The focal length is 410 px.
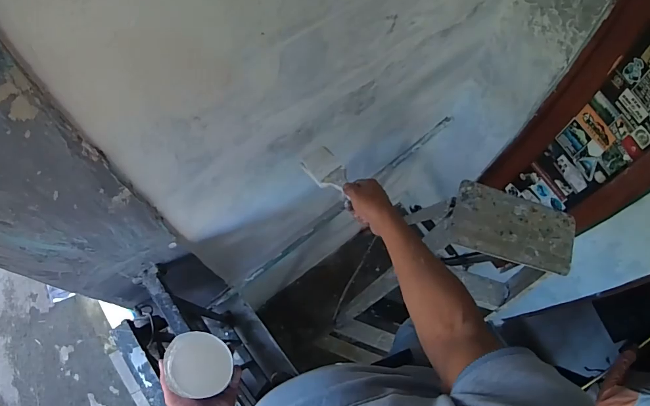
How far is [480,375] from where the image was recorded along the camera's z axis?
320 mm

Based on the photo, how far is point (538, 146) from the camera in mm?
1243

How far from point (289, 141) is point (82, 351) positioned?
6.302 ft

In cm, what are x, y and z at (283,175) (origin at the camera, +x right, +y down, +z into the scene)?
(-8.8, -6.0, 86.0)

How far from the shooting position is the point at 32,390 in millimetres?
1645

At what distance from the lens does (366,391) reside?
16.13 inches

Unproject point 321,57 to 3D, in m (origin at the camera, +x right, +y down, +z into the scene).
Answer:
(-0.001, -0.219, 0.588)

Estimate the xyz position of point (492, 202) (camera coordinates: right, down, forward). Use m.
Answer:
(0.366, 0.008, 0.827)

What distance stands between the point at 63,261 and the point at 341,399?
0.425 m

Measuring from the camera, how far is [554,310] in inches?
72.69

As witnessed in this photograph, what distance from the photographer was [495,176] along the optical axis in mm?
1529

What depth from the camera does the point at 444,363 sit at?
41.1 centimetres

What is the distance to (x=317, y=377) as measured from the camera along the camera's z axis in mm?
458

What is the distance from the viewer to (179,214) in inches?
26.46

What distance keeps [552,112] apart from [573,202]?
31.5 centimetres

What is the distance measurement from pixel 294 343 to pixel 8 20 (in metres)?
1.949
